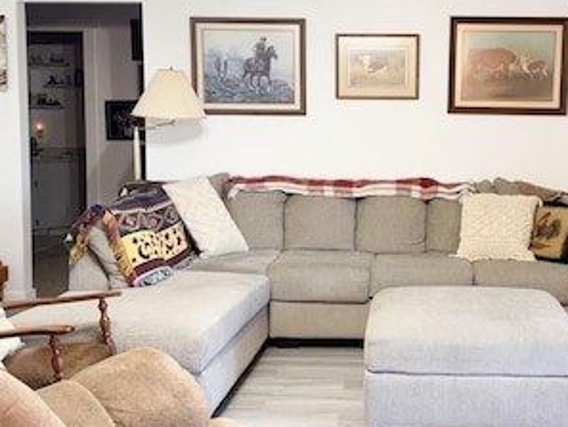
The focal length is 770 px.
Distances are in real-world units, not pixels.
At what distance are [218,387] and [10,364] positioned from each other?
896mm

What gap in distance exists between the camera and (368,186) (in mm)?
4854

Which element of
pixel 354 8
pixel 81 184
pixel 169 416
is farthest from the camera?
pixel 81 184

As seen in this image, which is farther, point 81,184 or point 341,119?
point 81,184

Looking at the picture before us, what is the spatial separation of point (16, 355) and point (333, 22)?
2902 mm

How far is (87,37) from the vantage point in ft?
24.8

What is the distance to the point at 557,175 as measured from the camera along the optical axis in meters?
4.82

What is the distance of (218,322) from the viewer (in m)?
3.39

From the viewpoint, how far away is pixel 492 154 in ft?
16.0

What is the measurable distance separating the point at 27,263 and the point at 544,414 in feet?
12.1

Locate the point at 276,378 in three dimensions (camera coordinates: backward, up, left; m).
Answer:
(-3.97, -0.82, 0.03)

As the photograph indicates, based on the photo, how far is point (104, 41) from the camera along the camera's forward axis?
7568mm

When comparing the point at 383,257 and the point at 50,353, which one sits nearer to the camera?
the point at 50,353

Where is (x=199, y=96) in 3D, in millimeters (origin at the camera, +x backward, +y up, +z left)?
(-5146, 766, 535)

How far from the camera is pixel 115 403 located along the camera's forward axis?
2162 mm

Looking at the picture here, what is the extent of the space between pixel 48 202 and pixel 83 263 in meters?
4.19

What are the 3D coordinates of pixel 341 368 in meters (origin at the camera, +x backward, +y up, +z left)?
(-4.07, -0.80, -0.31)

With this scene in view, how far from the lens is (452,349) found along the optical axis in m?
3.02

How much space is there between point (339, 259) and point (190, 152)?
136 cm

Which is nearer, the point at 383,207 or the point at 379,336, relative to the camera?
the point at 379,336

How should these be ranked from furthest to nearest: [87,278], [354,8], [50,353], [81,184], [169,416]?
[81,184], [354,8], [87,278], [50,353], [169,416]

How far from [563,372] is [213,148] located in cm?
292

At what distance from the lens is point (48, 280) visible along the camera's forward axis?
6.21m
